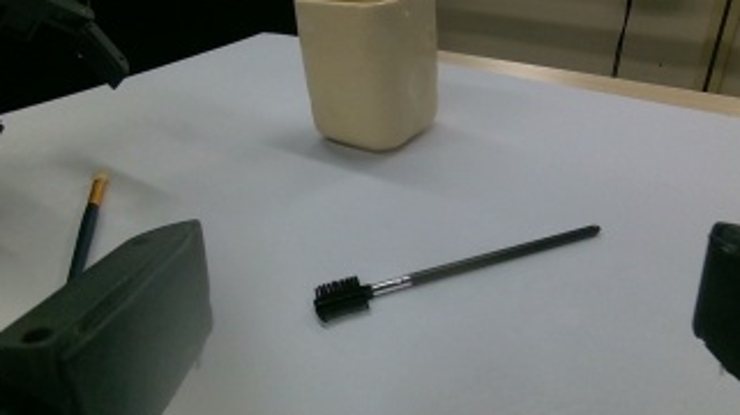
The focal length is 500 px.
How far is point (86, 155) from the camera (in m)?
0.413
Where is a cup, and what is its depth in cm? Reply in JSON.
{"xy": [367, 17], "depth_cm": 32.1}
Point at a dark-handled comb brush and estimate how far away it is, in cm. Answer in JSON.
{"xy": [342, 296], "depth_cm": 24.8}
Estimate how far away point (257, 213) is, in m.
0.324
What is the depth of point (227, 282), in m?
0.268
